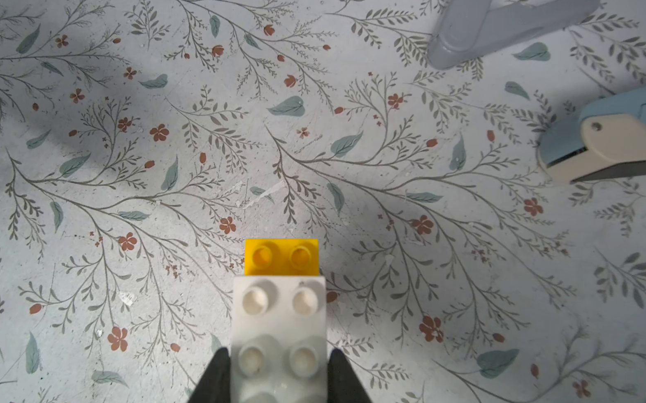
Could you check if the surface at (457,222) is closer to the camera than 15in? Reply YES or NO.
YES
What's the distance to the surface at (396,164) from the camera position (inches)?
9.9in
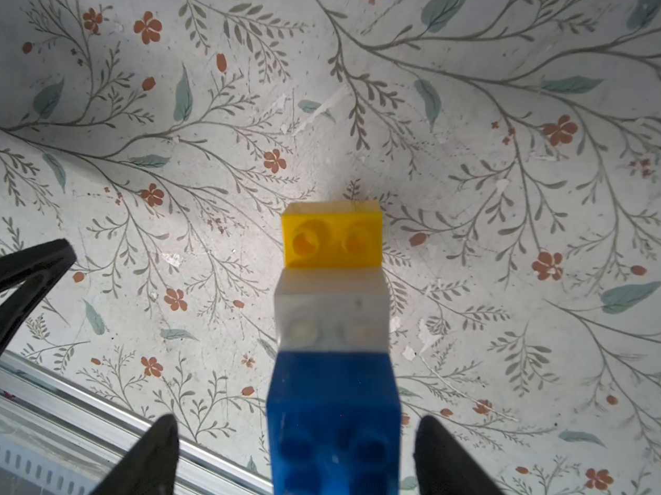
Could you check if the surface at (252,349) is closer to the camera than 8.1in? Reply YES or NO.
NO
What's the distance to the surface at (230,230) from the camera position (inches)?
9.2in
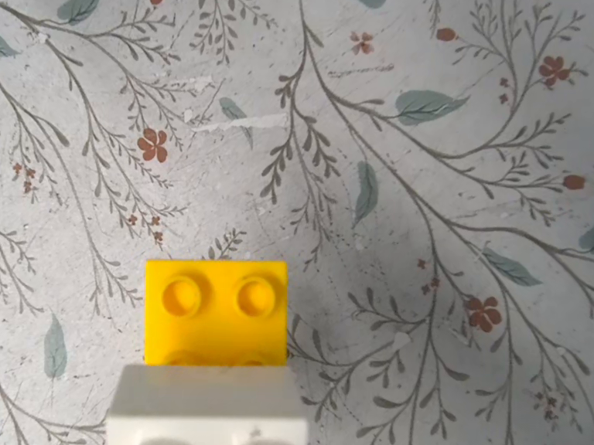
Could you check if the surface at (404,213) is closer to the camera than 20in? Reply YES or NO.
YES
What's the distance to the surface at (497,156) from the camera position (inches)?
10.0in
